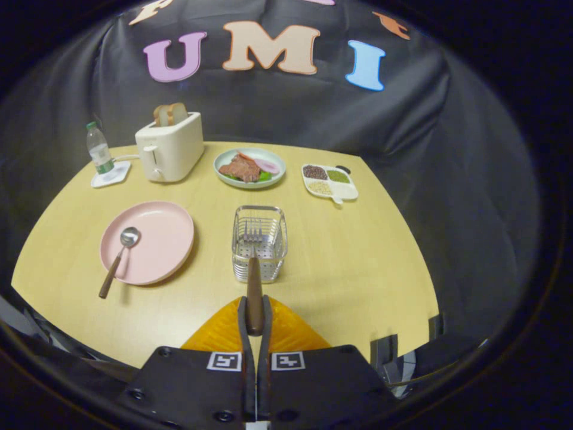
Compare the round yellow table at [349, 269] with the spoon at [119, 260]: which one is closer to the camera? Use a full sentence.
Between the round yellow table at [349, 269] and the spoon at [119, 260], the one more in the foreground is the spoon.

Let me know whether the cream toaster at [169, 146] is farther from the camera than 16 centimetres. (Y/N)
Y

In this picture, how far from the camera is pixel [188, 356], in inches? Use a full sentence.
The camera is separated from pixel [188, 356] by 2.1 inches.

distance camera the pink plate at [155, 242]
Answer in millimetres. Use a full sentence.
From where the picture was taken, the pink plate at [155, 242] is about 319 millimetres away.

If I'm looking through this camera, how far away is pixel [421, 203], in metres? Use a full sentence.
Relative to the camera, pixel [421, 203] sits at a depth of 0.734 metres.

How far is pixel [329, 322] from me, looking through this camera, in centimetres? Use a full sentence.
The range from the camera to pixel [329, 322] is 27.4 centimetres.

